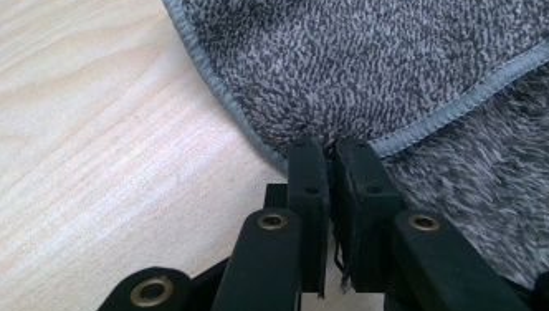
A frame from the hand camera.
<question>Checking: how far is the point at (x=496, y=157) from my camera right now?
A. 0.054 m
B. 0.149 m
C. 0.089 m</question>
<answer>C.</answer>
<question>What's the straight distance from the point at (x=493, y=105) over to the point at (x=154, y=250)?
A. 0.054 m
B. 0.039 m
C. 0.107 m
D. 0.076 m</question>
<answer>C.</answer>
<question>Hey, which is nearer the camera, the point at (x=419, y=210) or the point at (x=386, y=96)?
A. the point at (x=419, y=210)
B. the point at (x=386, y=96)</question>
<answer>A.</answer>
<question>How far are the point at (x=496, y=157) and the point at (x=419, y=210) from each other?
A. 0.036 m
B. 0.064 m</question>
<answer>A.</answer>
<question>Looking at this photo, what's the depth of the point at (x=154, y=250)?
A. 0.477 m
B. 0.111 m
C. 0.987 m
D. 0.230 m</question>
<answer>B.</answer>
